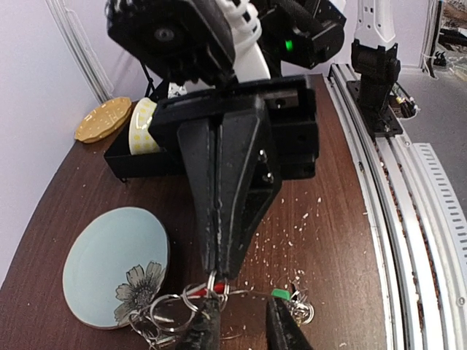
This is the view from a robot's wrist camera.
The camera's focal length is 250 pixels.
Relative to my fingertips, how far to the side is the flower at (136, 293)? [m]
left 0.141 m
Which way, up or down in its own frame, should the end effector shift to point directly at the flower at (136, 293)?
down
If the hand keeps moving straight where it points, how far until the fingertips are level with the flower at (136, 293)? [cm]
about 13.1 cm
